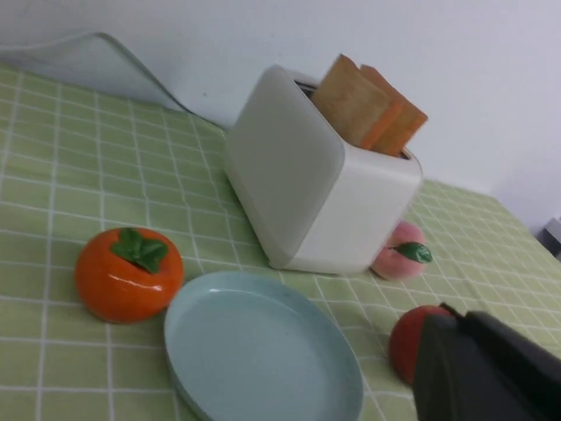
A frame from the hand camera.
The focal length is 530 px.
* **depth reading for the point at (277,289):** 53.9 centimeters
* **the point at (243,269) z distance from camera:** 56.6 centimeters
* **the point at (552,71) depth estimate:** 101.2 centimeters
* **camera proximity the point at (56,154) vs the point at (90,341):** the point at (90,341)
